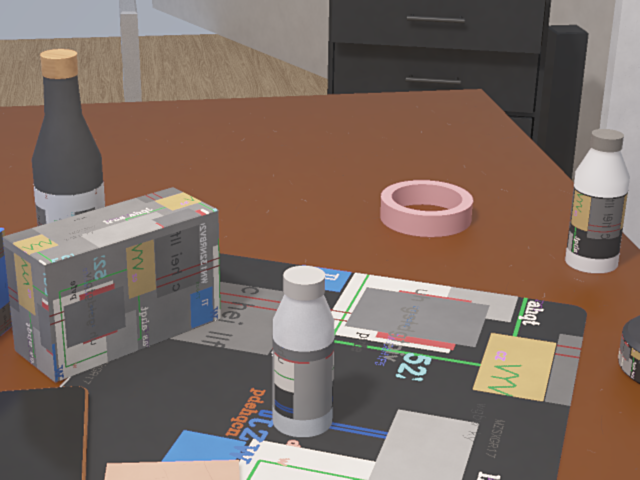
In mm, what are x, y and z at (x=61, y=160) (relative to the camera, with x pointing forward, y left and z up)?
(984, 219, 67)

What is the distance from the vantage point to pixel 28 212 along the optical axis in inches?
49.10

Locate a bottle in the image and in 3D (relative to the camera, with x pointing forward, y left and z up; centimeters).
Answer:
(303,355), at (84.1, 1.2, -8.4)

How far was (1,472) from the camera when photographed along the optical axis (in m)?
0.810

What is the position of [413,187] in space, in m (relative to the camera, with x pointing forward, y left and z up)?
(1.276, -0.103, 0.058)

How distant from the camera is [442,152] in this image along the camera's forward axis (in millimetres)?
1438

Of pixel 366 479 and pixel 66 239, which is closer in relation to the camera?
pixel 366 479

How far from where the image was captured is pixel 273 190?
1316mm

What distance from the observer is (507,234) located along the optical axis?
121.7 cm

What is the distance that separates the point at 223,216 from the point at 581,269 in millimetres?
380

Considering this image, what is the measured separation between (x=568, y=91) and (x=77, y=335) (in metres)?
2.536

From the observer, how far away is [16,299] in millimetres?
946

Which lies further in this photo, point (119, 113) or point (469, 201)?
point (119, 113)

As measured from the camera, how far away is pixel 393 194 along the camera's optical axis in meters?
1.257

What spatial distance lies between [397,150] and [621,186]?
0.393 metres

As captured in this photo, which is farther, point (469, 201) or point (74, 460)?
point (469, 201)

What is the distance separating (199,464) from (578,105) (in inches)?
103.85

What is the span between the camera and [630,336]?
37.48 inches

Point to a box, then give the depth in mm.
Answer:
[112, 281], 938 mm
